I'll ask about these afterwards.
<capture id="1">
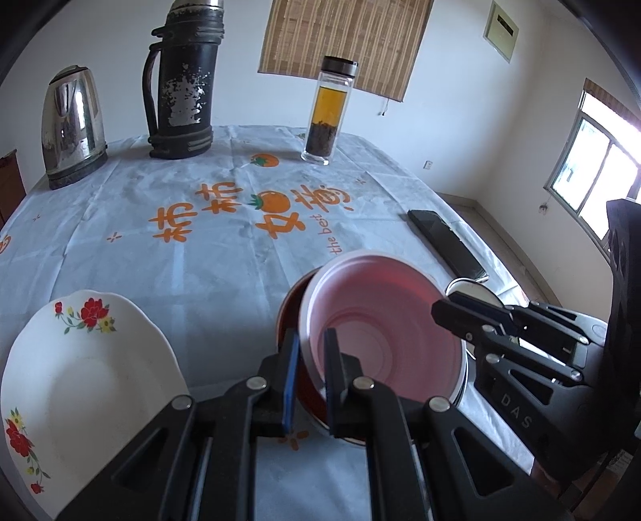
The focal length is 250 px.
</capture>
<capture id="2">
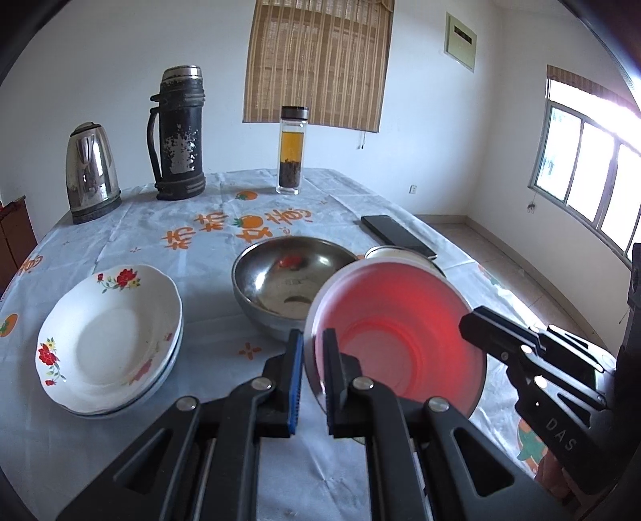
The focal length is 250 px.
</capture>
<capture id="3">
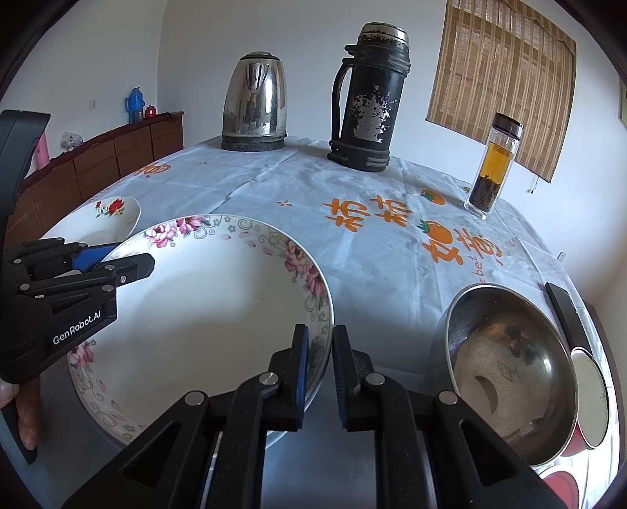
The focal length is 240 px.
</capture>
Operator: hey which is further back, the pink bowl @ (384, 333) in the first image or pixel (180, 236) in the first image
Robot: Pixel (180, 236) in the first image
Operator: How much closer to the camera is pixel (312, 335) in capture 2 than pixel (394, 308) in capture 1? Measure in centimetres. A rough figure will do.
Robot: 6 cm
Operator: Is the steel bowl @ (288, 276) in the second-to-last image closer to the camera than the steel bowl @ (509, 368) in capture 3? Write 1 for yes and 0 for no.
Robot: 0
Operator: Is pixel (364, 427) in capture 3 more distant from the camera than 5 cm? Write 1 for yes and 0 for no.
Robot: 1
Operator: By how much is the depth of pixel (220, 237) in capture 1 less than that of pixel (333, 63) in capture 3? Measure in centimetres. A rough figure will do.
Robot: 97 cm
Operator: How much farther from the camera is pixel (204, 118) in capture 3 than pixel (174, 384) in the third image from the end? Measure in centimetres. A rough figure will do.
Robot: 163 cm
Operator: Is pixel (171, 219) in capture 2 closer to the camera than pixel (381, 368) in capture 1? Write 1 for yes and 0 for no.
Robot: 0
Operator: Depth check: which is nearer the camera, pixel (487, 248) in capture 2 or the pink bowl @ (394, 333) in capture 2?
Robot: The pink bowl @ (394, 333) in capture 2
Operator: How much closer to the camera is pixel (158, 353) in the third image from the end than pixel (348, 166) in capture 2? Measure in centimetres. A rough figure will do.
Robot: 189 cm
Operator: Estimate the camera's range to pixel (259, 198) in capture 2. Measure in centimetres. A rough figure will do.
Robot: Approx. 54 cm
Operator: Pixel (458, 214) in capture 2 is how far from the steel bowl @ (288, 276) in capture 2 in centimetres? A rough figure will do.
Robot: Approx. 339 cm
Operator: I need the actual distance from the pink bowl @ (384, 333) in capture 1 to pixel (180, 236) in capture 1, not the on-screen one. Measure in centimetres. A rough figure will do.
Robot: Approx. 23 cm
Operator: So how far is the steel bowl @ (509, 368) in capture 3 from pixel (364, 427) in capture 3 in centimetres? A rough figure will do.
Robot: Approx. 13 cm
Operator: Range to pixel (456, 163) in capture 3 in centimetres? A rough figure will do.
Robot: Approx. 143 cm
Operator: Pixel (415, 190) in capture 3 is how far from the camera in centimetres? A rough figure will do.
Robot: Approx. 42 cm
